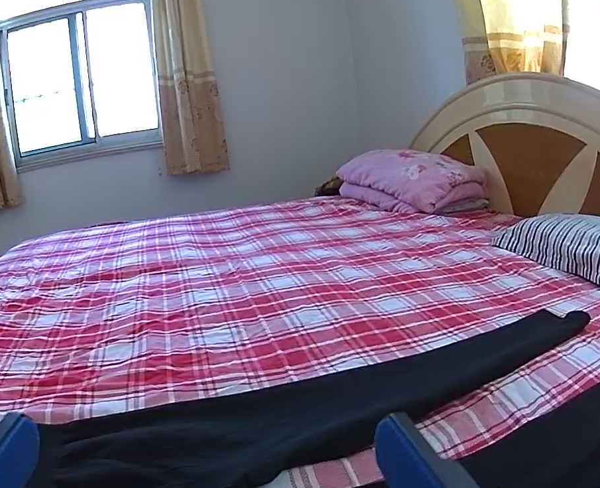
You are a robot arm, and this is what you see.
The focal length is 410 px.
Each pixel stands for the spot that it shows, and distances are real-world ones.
1. Between the point at (171, 115) and the point at (469, 422), what's the distance?
2.21m
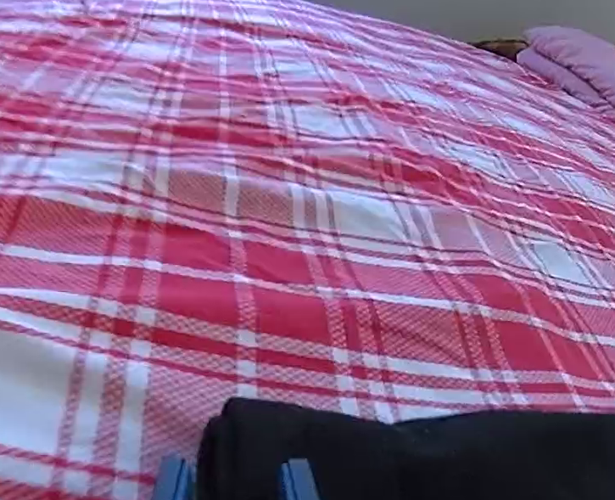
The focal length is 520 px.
2. Between the point at (509, 450) and the point at (239, 222), what's the distance?
0.17m
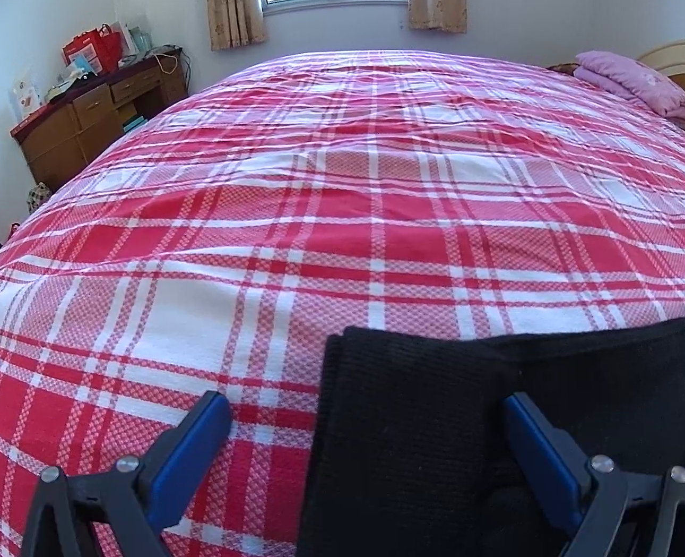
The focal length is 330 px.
3. Between the point at (592, 280) and the point at (344, 133), what's the distance?
0.25m
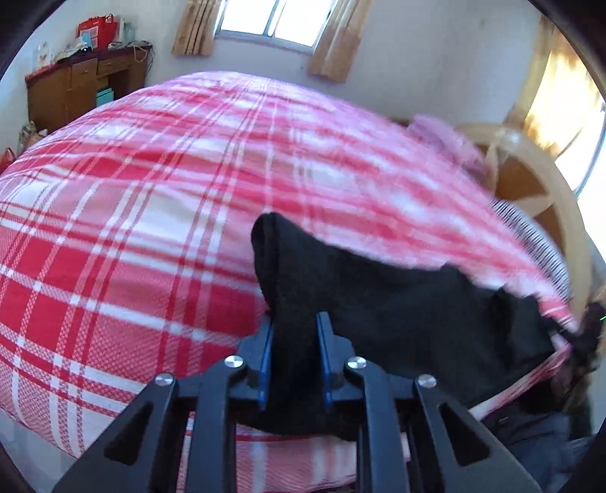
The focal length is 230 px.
4. Between the point at (246, 346) and the point at (256, 93), what's the distance?
0.79m
